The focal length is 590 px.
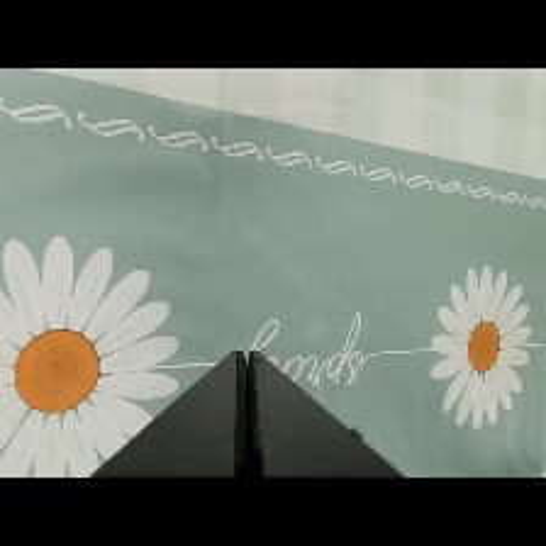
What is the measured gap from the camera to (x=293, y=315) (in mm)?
337

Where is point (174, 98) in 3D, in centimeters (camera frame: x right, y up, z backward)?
(-4.0, 9.1, -29.0)

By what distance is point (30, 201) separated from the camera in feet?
0.835

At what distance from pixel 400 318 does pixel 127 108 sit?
0.715 feet

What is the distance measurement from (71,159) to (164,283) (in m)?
0.073

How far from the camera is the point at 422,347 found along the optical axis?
0.399 metres

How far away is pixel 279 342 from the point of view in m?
0.332

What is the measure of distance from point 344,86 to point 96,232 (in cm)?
17.7

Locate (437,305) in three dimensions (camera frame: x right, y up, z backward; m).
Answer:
(0.127, -0.016, -0.405)

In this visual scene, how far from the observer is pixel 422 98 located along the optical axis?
388 mm

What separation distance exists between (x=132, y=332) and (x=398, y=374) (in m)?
0.189

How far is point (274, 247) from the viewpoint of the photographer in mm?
328

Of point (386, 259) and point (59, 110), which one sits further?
point (386, 259)

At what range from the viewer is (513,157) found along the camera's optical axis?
44.5 centimetres

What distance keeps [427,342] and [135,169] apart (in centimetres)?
23.4

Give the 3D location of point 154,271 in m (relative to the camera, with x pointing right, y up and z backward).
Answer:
(-0.049, 0.005, -0.288)

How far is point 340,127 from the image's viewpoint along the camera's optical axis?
35.0 centimetres

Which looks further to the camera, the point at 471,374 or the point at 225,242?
the point at 471,374

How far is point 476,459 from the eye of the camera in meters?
0.438

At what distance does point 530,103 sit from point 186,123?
0.299 m

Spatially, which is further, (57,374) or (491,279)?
(491,279)
